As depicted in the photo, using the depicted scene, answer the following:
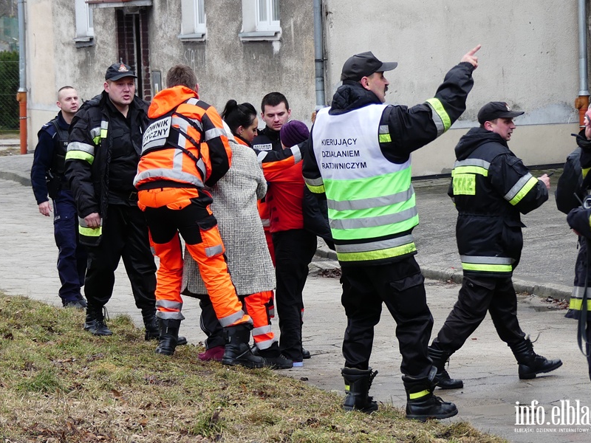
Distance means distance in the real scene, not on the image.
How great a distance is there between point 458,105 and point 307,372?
378cm

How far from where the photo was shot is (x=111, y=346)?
13.4 metres

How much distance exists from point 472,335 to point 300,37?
1733 cm

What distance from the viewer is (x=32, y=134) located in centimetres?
5164

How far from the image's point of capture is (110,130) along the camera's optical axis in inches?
552

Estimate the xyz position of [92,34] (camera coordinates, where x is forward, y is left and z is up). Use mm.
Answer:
(45414, 5033, 4648)

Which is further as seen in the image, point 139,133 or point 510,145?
point 510,145

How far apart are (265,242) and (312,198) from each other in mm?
472

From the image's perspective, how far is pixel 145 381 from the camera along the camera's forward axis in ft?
37.1

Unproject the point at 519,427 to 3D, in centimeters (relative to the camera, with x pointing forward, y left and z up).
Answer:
(1012, -124, -114)

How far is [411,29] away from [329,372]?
18.9m

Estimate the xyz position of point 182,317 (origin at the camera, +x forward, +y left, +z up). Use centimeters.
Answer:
(1309, 81, -69)

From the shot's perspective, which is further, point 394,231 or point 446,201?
point 446,201

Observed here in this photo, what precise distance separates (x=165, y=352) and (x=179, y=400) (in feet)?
8.86

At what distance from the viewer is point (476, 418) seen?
10.6m

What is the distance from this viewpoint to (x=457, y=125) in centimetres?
3179

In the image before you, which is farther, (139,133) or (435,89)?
(435,89)

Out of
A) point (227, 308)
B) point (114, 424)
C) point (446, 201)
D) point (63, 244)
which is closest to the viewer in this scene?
point (114, 424)

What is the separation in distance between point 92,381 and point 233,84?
81.3 feet

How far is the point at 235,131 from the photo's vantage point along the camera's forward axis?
44.6ft

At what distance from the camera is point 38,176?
55.4 ft

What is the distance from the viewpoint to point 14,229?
26778 millimetres

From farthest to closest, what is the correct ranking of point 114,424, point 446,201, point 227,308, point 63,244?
point 446,201 → point 63,244 → point 227,308 → point 114,424
